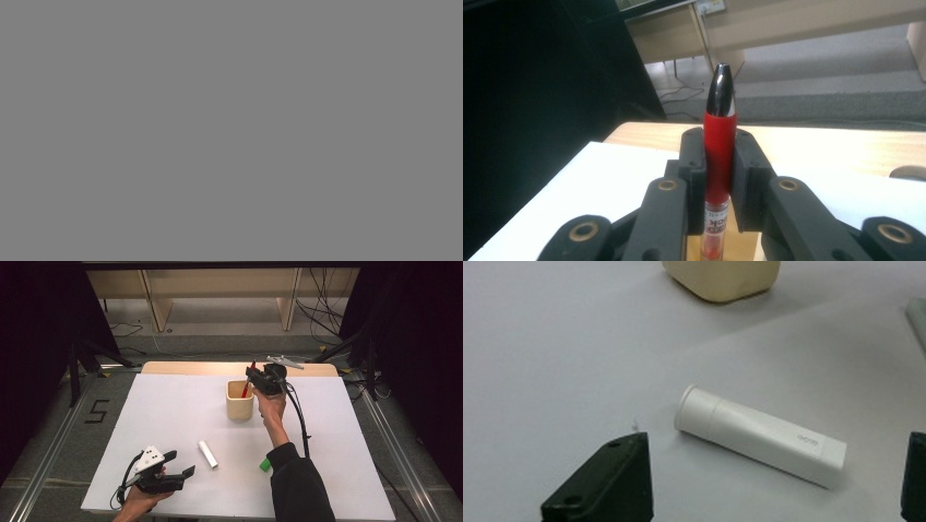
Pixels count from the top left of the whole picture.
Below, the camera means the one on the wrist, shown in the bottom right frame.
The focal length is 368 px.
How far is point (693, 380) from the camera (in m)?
0.237
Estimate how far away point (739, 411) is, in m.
0.192
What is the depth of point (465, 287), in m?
0.273
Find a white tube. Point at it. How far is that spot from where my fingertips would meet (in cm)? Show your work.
Where the fingertips would meet: at (779, 453), depth ≈ 11.4 cm
White tube: at (759, 436), depth ≈ 18.7 cm
Forward = object depth - fingertip depth = 18.7 - 11.4 = 7.3 cm
Right of the fingertips ≈ -0.4 cm
Down from the fingertips ≈ -0.4 cm
Total distance = sqrt(forward^2 + right^2 + down^2) = sqrt(7.3^2 + (-0.4)^2 + (-0.4)^2) = 7.3 cm
